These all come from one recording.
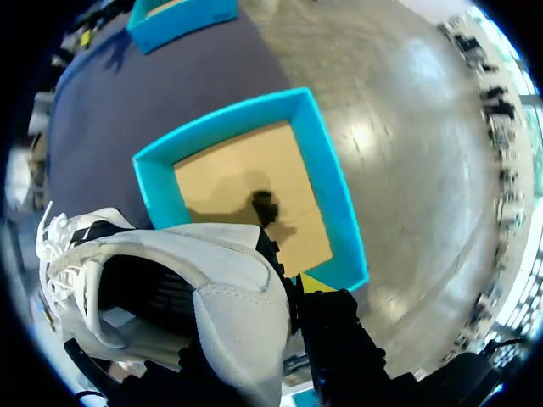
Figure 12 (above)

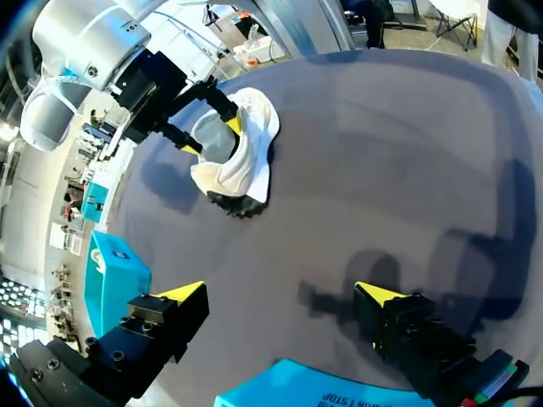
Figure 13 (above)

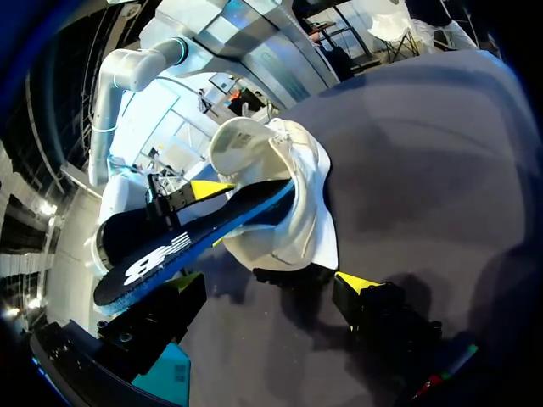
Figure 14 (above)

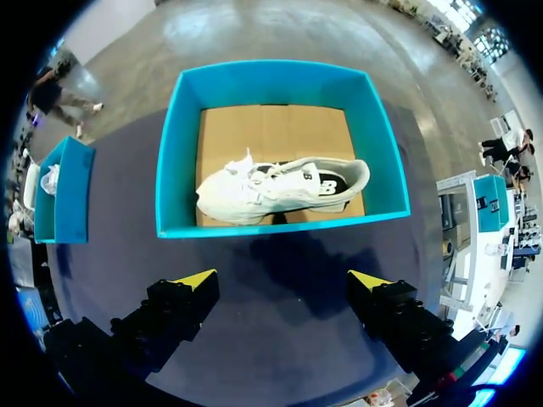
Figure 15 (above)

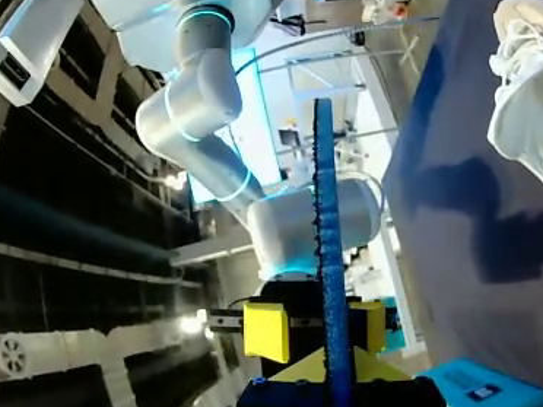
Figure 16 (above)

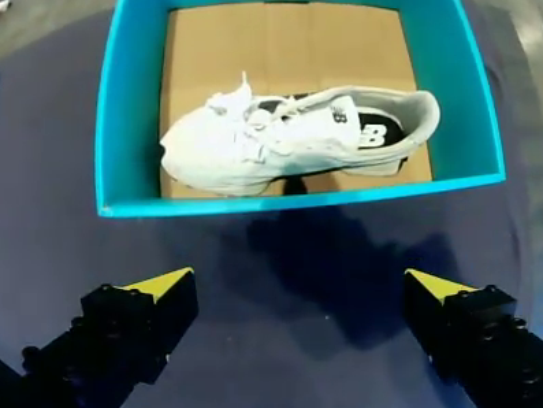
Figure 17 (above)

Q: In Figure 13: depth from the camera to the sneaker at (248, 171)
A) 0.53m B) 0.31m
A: B
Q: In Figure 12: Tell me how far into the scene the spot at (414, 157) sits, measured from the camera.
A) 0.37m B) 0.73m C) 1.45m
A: C
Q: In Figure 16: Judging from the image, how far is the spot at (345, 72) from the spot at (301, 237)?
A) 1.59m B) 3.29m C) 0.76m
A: B
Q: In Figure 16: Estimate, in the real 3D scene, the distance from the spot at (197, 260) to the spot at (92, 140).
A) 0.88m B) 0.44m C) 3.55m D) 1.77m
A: C
